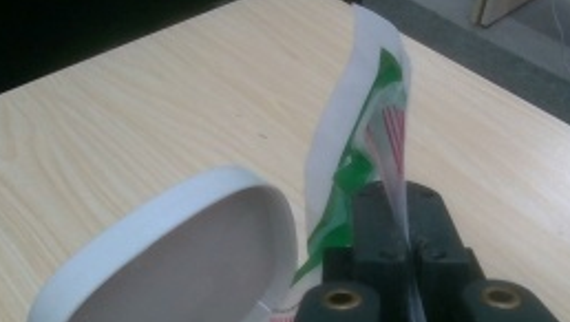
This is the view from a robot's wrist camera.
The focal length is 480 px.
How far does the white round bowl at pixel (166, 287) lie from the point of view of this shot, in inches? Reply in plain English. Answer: The white round bowl at pixel (166, 287) is at a depth of 5.1 inches.
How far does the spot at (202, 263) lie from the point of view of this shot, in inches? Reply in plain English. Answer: The spot at (202, 263) is at a depth of 5.4 inches.
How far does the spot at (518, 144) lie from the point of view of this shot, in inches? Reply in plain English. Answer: The spot at (518, 144) is at a depth of 14.9 inches.
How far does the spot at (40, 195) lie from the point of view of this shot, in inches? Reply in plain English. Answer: The spot at (40, 195) is at a depth of 14.2 inches.
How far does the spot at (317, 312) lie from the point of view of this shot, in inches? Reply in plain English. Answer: The spot at (317, 312) is at a depth of 2.6 inches.
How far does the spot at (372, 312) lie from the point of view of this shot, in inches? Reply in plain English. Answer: The spot at (372, 312) is at a depth of 2.6 inches.
